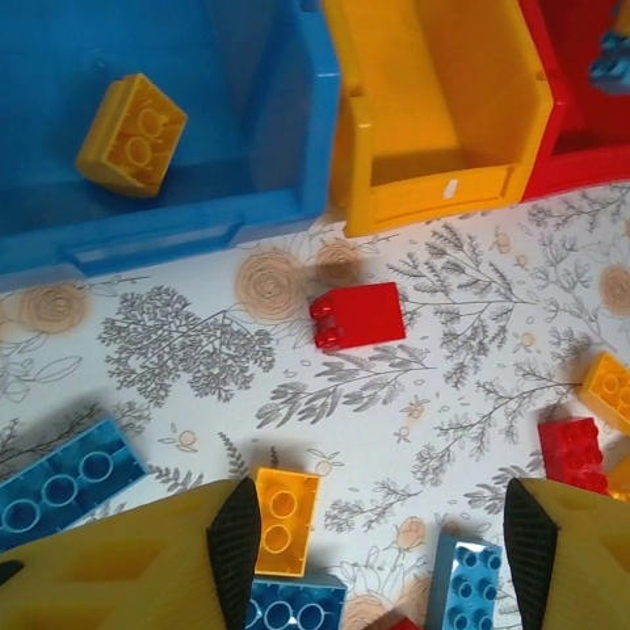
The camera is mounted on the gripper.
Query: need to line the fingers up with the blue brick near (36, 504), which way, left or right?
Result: left
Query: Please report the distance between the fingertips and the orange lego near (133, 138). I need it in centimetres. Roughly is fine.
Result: 22
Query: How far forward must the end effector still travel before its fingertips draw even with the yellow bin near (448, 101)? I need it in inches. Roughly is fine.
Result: 12
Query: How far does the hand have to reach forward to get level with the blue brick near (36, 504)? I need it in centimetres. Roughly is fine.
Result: 9
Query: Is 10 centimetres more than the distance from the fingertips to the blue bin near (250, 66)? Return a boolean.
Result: false
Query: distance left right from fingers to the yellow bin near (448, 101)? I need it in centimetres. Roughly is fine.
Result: 5 right
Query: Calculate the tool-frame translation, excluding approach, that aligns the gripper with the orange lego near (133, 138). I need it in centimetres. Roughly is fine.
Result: 11 left, 4 up
